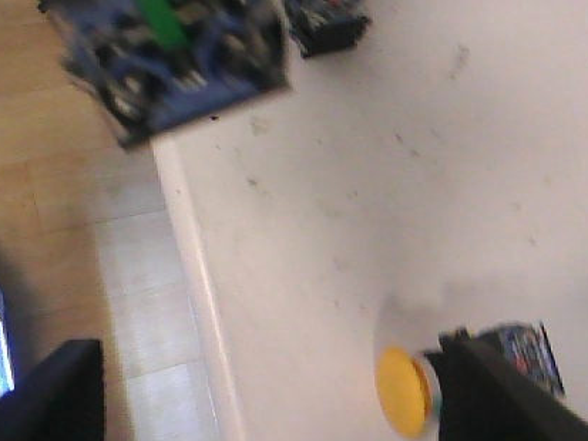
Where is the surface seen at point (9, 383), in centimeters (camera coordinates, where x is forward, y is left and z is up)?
(86.6, 35.4, -20.3)

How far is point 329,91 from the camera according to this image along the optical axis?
380 mm

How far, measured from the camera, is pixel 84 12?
6.81 inches

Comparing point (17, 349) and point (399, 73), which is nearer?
point (399, 73)

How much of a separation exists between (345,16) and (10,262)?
78.8 centimetres

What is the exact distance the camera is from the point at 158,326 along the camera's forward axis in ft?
3.316

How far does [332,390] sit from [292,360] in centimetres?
2.3

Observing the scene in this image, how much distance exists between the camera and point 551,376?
33.0 cm

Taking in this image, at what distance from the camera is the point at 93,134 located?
107.3cm

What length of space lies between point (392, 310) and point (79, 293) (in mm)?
747

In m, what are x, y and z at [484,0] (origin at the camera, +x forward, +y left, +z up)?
(0.416, -0.111, 0.129)

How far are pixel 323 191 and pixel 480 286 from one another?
9.4 centimetres

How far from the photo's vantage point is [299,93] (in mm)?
375

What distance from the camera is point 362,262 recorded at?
0.355 meters

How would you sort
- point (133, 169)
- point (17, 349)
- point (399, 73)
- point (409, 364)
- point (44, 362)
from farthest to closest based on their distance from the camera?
point (133, 169), point (17, 349), point (399, 73), point (409, 364), point (44, 362)

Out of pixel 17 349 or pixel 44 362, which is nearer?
pixel 44 362

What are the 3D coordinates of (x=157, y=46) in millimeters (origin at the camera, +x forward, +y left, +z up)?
(178, 35, 44)

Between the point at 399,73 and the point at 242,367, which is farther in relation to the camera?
the point at 399,73

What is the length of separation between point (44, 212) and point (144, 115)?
0.906m

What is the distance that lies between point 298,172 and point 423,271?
8.2 cm

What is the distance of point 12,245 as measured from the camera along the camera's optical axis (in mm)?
1005

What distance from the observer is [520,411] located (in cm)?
9.1

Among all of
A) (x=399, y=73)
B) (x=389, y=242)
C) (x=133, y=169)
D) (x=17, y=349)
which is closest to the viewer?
(x=389, y=242)
